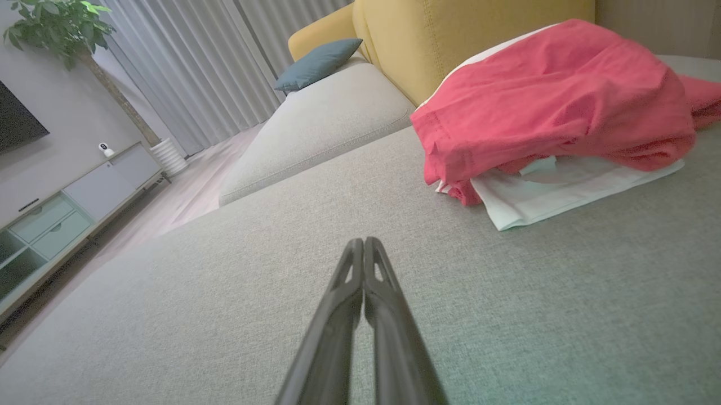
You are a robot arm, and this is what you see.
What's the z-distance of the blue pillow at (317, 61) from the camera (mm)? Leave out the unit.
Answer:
1555
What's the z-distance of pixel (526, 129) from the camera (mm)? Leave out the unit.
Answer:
168
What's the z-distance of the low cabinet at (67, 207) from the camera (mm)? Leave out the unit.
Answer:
1891
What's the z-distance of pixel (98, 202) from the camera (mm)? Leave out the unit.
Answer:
2112
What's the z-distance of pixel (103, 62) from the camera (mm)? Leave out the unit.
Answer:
2912
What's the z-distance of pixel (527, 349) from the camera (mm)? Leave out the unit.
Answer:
138
